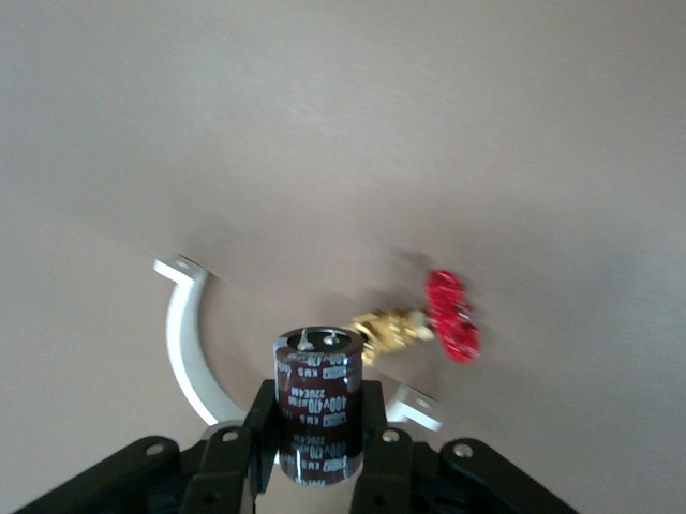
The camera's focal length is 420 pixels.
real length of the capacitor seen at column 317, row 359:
5.3 centimetres
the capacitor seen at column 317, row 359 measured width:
2.7 centimetres
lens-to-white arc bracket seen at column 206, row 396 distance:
28.0 centimetres
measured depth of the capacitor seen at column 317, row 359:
12.9 centimetres
